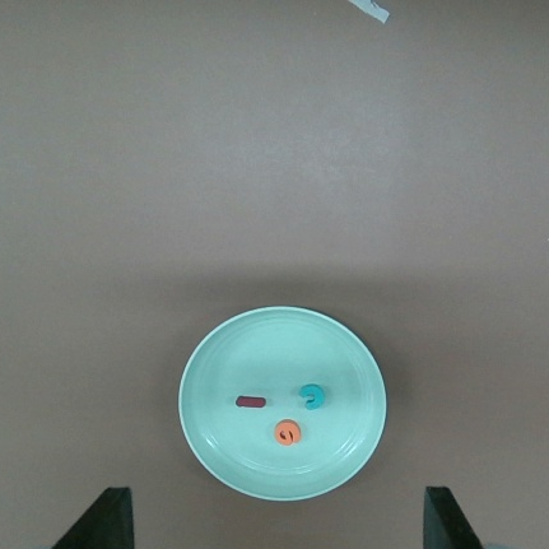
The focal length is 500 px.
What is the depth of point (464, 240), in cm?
46.2
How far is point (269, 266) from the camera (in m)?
0.469
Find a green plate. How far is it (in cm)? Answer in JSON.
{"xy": [263, 353], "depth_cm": 48.1}
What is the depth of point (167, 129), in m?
0.444
